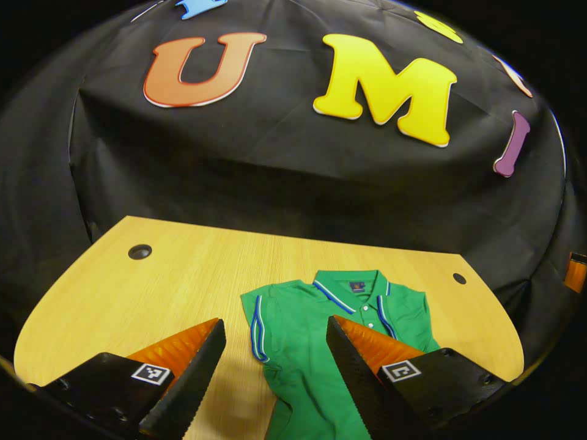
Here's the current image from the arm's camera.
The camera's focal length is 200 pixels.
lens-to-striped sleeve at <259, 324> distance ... 26.0 centimetres
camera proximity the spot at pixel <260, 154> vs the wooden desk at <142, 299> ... the wooden desk at <142, 299>
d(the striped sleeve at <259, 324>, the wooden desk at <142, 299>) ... 20.9 centimetres
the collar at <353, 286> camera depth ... 37.7 centimetres
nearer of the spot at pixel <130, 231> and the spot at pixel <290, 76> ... the spot at pixel <290, 76>
